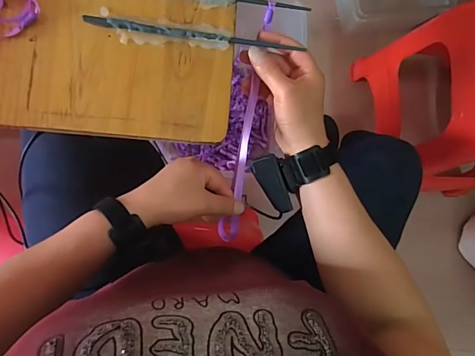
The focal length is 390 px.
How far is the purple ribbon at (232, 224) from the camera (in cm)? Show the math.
Edge pixels: (274, 7), (223, 241)
Physical size ≈ 28.6 cm
Size in pixels = √((274 − 223)² + (241 − 7)²) = 239 px
Distance = focal length × physical size / size in pixels = 390 × 28.6 / 239 = 46.7 cm
